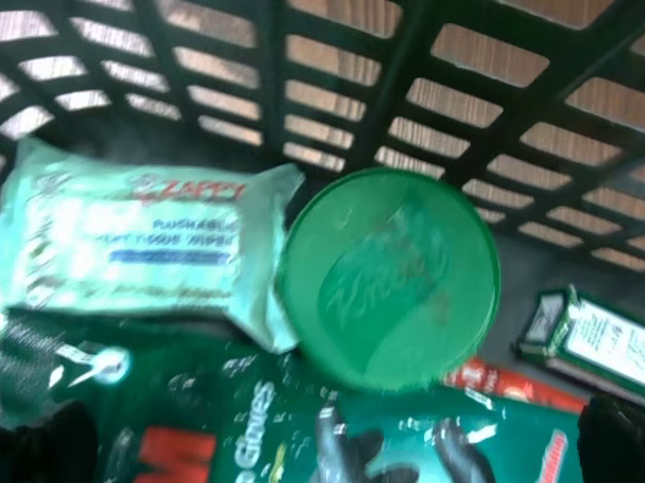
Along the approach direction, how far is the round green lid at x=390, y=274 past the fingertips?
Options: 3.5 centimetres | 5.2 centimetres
5.2 centimetres
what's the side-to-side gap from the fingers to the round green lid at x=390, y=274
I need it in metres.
Right: 0.016 metres.
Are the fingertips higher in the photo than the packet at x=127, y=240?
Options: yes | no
no
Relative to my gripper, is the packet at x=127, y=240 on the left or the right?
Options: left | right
left
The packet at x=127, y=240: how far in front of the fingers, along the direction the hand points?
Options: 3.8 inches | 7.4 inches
3.8 inches
